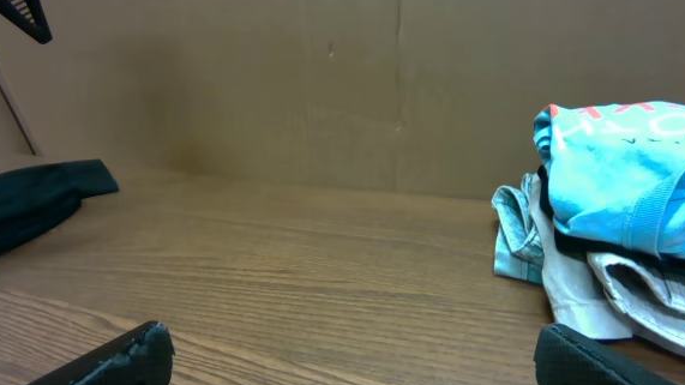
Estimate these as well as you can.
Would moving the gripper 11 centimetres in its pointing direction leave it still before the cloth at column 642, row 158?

yes

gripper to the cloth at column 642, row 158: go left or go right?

right

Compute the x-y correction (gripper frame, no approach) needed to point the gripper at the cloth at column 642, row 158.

22.7 centimetres to the right; 2.5 centimetres down

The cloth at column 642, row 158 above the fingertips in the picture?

yes

